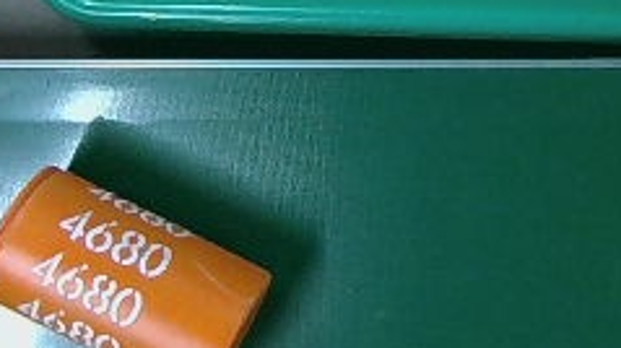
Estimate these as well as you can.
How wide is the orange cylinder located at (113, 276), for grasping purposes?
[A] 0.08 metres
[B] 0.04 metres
B
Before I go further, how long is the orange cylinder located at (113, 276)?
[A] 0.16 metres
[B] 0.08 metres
B
